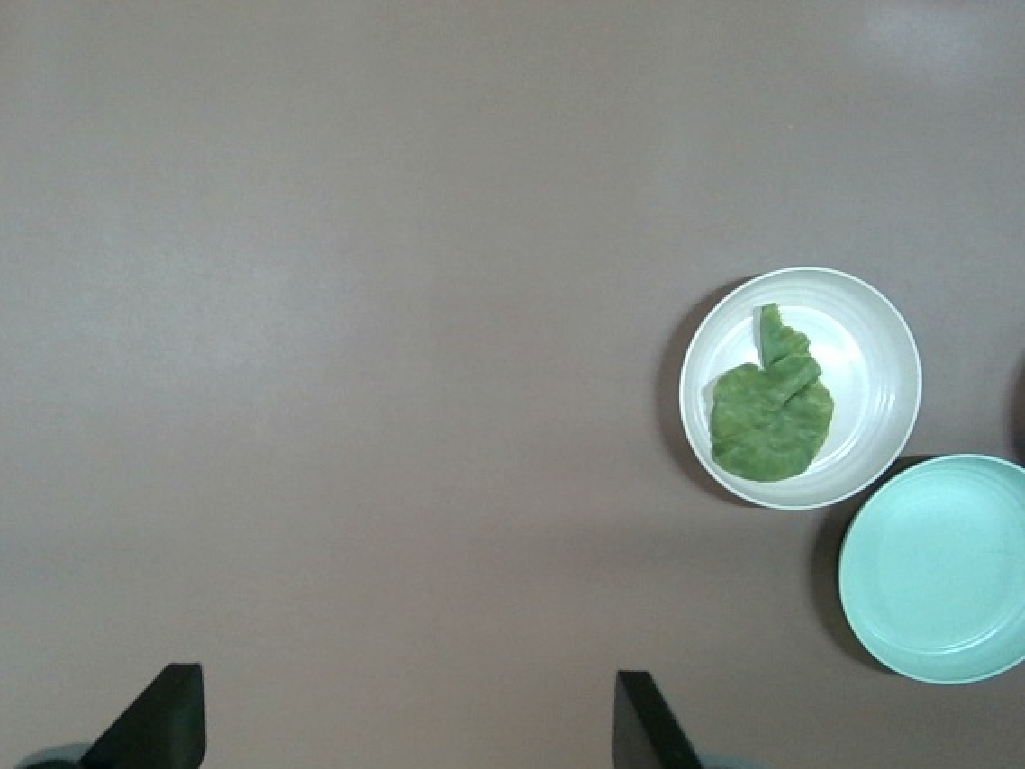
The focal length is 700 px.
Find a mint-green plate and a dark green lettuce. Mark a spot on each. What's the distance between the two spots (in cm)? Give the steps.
Mint-green plate: at (935, 548), depth ~ 59.7 cm
Dark green lettuce: at (770, 418), depth ~ 57.3 cm
Difference across the image ~ 19.1 cm
Depth difference = 59.7 - 57.3 = 2.4 cm
Straight-line distance = sqrt(difference across the image**2 + depth difference**2) = sqrt(19.1**2 + 2.4**2) = 19.3 cm
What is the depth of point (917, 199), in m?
0.574
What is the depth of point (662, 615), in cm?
60.9
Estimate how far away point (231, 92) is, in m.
0.565
